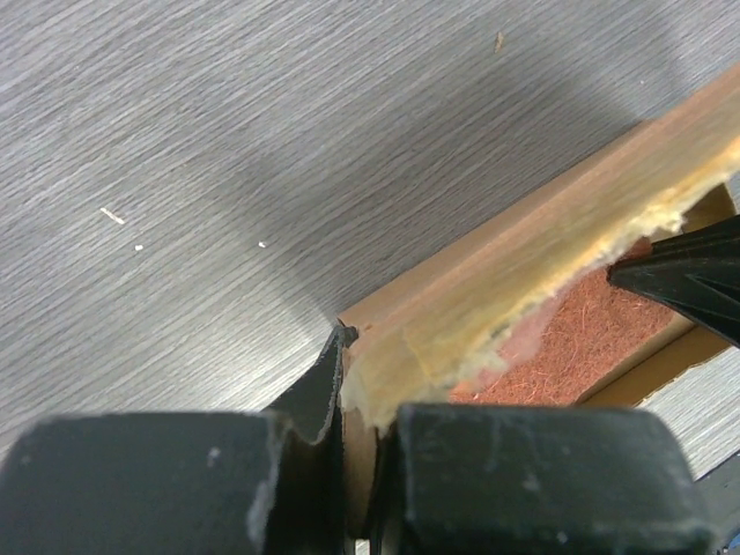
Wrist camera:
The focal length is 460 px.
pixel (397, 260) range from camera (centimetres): 23.3
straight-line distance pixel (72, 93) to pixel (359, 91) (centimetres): 12.4
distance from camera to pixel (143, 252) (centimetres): 20.9
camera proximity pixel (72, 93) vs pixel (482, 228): pixel (72, 93)
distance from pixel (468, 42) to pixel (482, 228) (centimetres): 9.1
